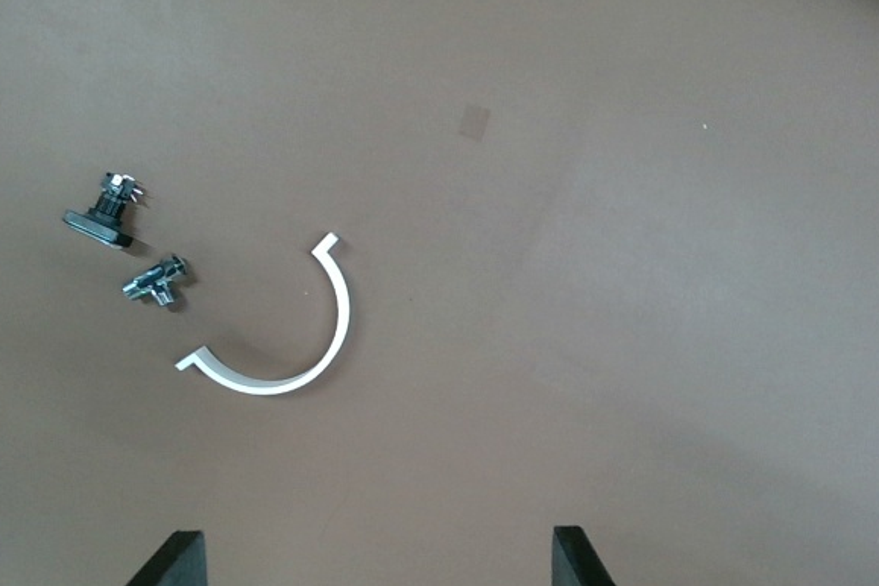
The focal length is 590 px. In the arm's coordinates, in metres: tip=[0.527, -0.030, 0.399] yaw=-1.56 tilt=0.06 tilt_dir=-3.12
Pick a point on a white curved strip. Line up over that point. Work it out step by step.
White curved strip: at (204, 359)
Where the gripper would land: (408, 320)
Offset right in the image: about -0.193 m
Offset up in the image: about -0.031 m
Image right, in the arm's axes = (cos(yaw), sin(yaw)) = (cos(-1.56), sin(-1.56)) = (0.011, -1.000)
Image up, in the arm's axes = (-sin(yaw), cos(yaw)) = (1.000, 0.011)
Move = offset right * image right + offset up * image up = -0.193 * (0.011, -1.000) + (-0.031) * (1.000, 0.011) = (-0.033, 0.193) m
Goal = tip + move = (0.527, -0.030) + (-0.033, 0.193) = (0.494, 0.163) m
Length of the move = sqrt((-0.033)^2 + 0.193^2) = 0.196 m
Lined up before the move (within 0.02 m)? 0.196 >= 0.02, so no
